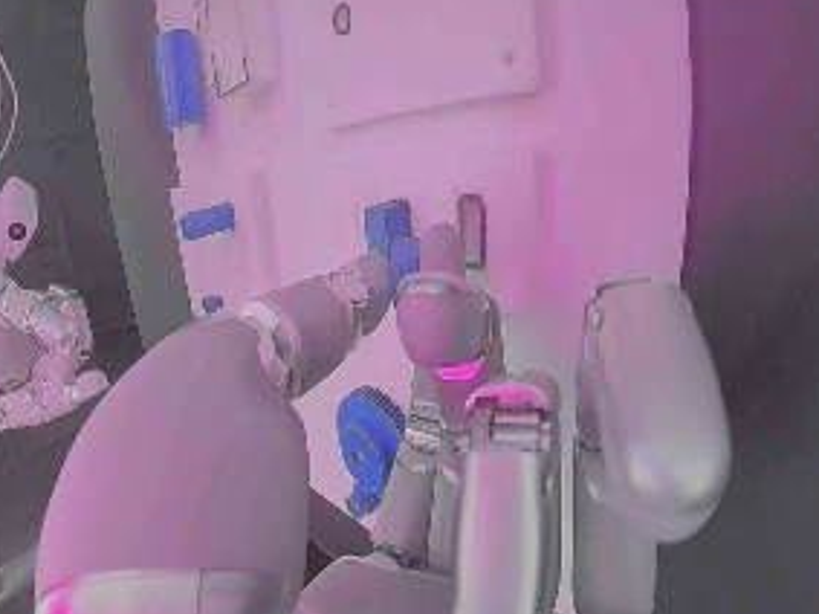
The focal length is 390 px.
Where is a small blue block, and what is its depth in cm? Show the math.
Pixel: (177, 53)
Edge pixels: (174, 30), (185, 125)
Span in pixels = sqrt((185 - 174)^2 + (125 - 30)^2) = 96 px
Real span ≈ 6.2 cm
Distance = focal length * real span / span in pixels = 390 * 6.2 / 96 = 25.2 cm
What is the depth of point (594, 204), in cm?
12.1
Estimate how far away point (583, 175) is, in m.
0.121
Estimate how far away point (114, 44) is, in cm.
42.5
